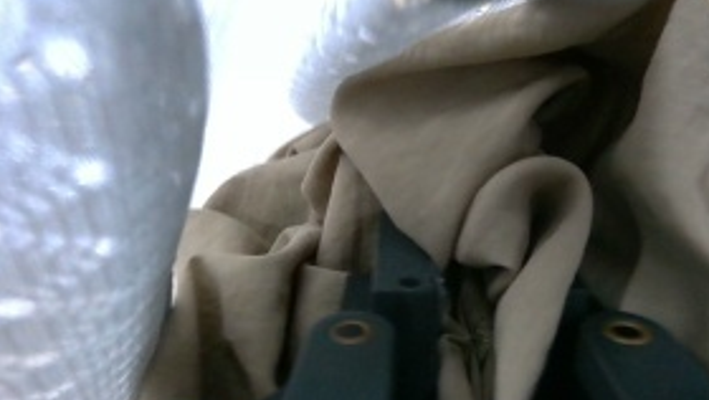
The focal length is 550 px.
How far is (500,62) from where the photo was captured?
3.24 inches

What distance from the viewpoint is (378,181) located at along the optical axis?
0.284ft

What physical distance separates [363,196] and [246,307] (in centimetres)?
2.7

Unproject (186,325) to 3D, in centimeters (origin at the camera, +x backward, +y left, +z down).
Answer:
(-9.6, 2.8, 2.1)

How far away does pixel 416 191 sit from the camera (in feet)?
0.28

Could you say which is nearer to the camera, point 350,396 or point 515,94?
point 350,396

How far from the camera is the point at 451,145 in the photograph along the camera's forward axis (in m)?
0.08

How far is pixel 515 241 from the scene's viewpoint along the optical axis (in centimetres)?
7.8

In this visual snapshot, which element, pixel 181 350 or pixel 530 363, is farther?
pixel 181 350

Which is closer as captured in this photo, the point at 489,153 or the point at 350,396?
the point at 350,396

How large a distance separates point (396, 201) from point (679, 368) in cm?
4.5

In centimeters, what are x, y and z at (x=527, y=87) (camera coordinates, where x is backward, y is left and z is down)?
(-8.0, -2.6, -1.7)

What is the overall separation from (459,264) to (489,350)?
1.3cm

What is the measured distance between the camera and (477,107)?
83mm

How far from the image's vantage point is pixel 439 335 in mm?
74

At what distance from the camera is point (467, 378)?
0.08 metres

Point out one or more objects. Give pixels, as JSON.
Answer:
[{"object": "beige cloth", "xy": [636, 186]}, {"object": "white mesh", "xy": [29, 218]}]

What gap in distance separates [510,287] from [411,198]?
2.0cm
